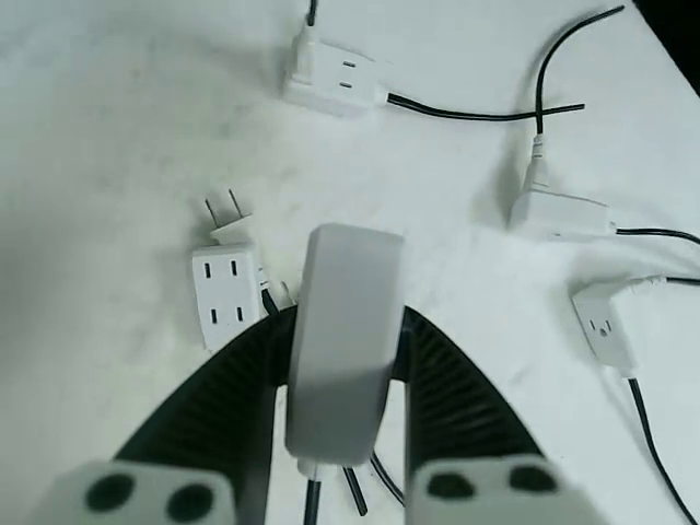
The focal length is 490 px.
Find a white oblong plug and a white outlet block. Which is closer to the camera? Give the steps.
White oblong plug: pixel (346, 371), depth ≈ 11.4 cm
White outlet block: pixel (229, 290), depth ≈ 22.6 cm
Depths: 11.4 < 22.6
Closer to the camera: white oblong plug
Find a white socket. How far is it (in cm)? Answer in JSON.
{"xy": [335, 81], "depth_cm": 25.4}
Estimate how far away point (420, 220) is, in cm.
28.4
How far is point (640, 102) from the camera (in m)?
0.340
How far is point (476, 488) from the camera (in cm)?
7.4
